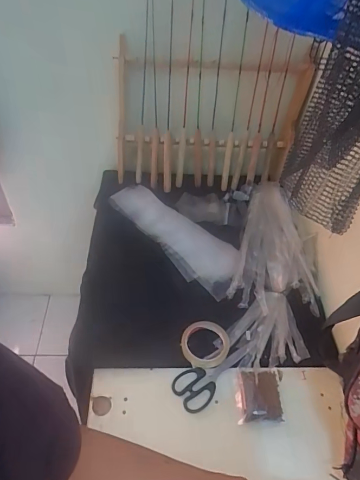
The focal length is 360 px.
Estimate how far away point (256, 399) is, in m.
0.664
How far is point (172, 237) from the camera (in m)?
0.898
